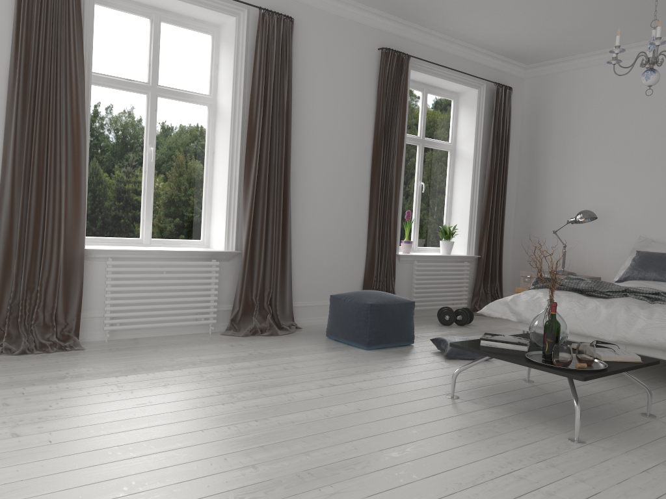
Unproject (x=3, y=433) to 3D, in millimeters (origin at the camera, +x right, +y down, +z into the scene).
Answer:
(-1380, 770, 2416)

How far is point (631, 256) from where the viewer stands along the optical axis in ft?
19.0

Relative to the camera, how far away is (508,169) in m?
7.11

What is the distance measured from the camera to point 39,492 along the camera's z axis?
1.93m

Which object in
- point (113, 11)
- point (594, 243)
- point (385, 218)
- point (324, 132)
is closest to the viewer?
point (113, 11)

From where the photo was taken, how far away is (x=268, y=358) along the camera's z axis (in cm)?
399

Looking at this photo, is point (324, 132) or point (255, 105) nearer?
point (255, 105)

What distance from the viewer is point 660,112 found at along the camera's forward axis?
5909 millimetres

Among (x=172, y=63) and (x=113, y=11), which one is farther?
(x=172, y=63)

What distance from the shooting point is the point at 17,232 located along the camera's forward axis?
3.77m

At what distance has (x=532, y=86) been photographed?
7.08 m

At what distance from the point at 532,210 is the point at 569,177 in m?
0.59

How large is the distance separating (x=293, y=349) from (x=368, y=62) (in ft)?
9.69

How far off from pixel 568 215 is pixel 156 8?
16.0ft

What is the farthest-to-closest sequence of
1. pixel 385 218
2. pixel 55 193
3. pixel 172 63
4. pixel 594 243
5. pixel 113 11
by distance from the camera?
1. pixel 594 243
2. pixel 385 218
3. pixel 172 63
4. pixel 113 11
5. pixel 55 193

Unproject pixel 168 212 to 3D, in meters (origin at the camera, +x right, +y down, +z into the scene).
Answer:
(-1.39, -0.31, 4.87)

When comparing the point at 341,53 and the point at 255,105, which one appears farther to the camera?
the point at 341,53

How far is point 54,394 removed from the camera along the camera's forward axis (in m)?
2.96

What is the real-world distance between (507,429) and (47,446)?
2061 millimetres

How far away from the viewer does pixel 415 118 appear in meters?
6.57

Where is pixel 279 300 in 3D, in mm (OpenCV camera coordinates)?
(-467, 444, 5021)

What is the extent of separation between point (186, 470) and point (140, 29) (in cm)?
371

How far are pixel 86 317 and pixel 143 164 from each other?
1321 mm
